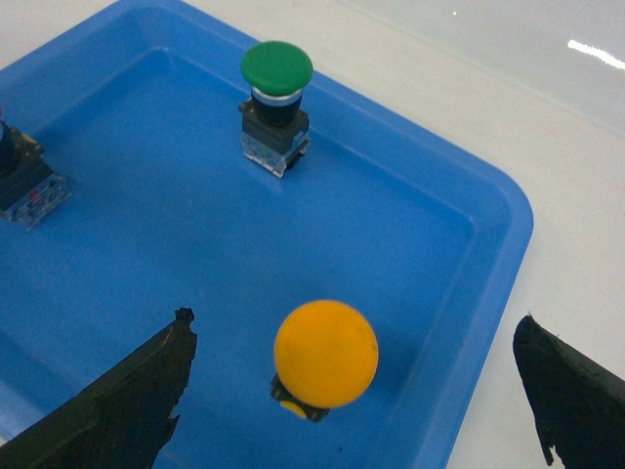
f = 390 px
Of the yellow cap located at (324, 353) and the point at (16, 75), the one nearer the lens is the yellow cap located at (324, 353).
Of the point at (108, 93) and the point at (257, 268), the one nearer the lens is the point at (257, 268).
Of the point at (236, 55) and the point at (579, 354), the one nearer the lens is the point at (579, 354).
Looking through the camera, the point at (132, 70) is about 29.3 centimetres away.
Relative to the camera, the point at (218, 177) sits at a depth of 25.8 centimetres.
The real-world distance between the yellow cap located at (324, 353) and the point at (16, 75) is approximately 25.8 centimetres.
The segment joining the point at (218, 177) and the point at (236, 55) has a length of 9.7 centimetres.
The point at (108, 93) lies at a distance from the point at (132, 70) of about 2.7 centimetres.
